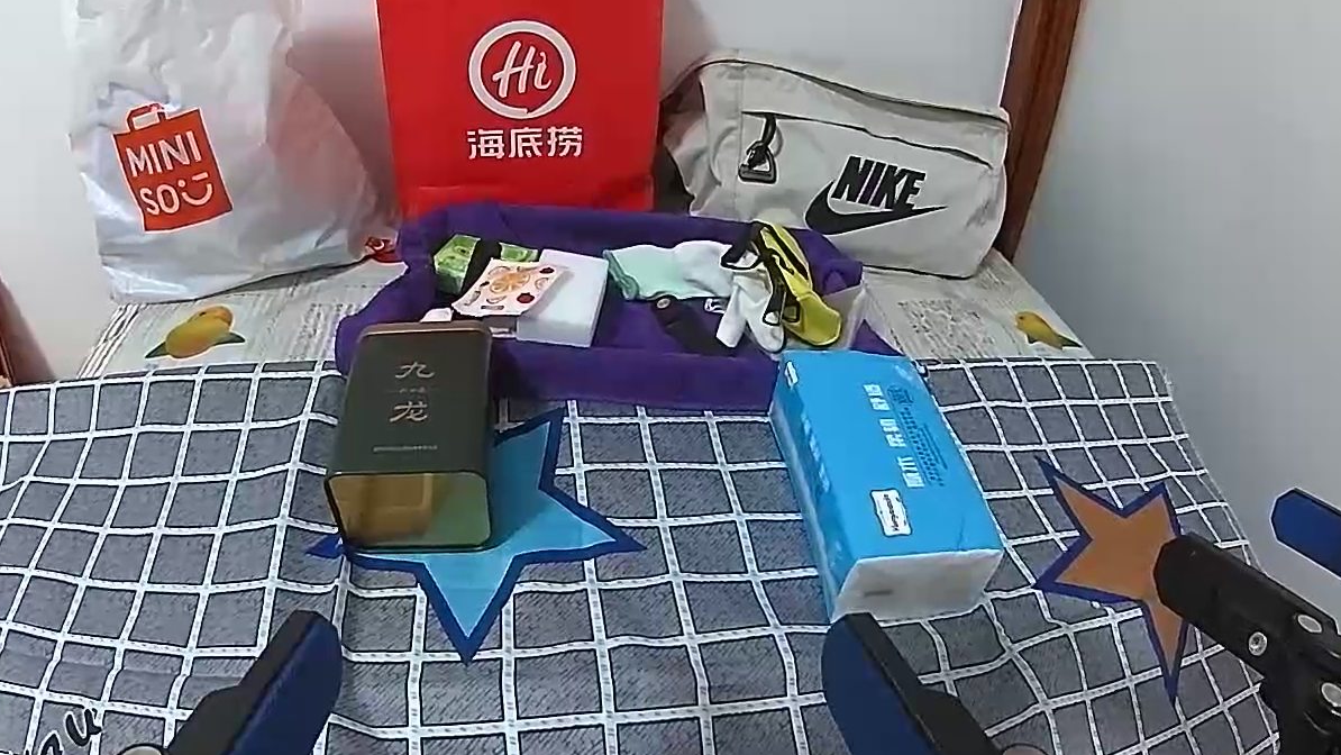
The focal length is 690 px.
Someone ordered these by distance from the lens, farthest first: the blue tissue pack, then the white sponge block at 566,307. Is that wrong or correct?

wrong

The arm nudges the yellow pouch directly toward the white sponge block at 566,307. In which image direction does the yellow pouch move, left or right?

left

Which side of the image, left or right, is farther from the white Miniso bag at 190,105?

right

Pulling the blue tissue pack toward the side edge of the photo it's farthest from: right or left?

left

